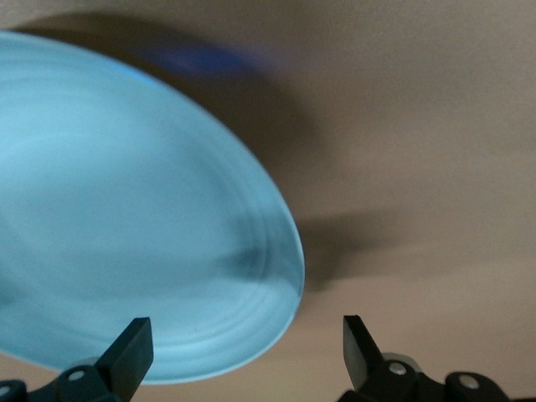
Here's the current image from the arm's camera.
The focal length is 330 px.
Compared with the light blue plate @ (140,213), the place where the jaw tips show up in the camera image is lower.
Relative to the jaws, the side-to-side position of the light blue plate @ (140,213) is 5.2 centimeters left.
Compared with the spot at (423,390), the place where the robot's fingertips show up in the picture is higher.
